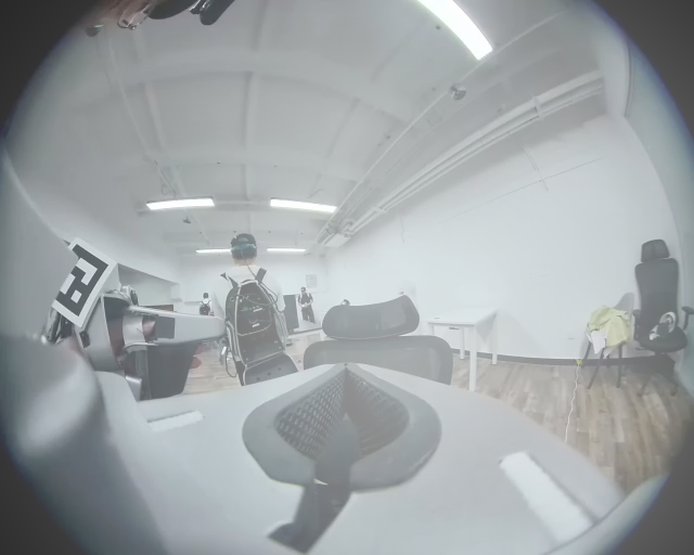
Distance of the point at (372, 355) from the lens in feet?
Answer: about 1.8 ft
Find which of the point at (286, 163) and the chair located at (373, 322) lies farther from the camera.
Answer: the point at (286, 163)
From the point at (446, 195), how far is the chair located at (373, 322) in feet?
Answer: about 8.9 ft
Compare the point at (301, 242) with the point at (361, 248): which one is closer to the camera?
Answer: the point at (361, 248)
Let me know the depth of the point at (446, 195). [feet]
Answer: about 7.5 ft
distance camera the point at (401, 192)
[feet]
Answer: about 8.3 ft
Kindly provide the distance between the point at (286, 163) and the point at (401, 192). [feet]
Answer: about 6.9 ft
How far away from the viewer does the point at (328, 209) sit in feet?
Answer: about 9.9 ft
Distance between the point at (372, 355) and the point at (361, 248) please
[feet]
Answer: about 13.3 ft
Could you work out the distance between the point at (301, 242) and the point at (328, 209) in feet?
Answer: about 9.3 ft
